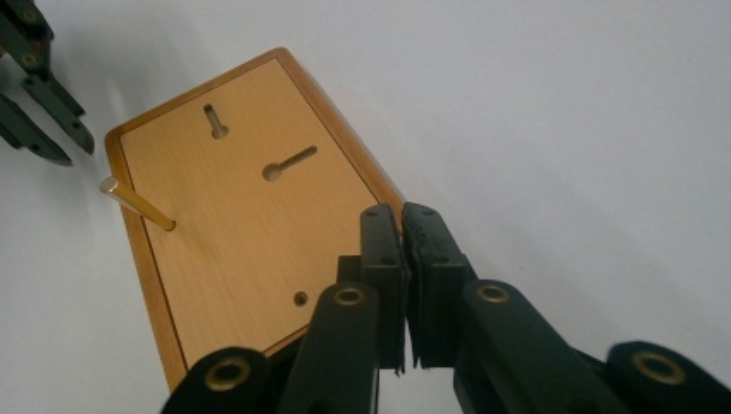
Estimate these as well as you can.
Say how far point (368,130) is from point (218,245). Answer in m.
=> 0.104 m or so.
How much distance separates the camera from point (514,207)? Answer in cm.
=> That's 18.5 cm.
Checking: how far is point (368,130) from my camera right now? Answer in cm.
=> Depth: 21.9 cm.
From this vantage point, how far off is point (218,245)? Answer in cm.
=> Its depth is about 17.4 cm.
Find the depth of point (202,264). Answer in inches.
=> The camera is 6.7 in from point (202,264).
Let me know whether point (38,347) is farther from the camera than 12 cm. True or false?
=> true
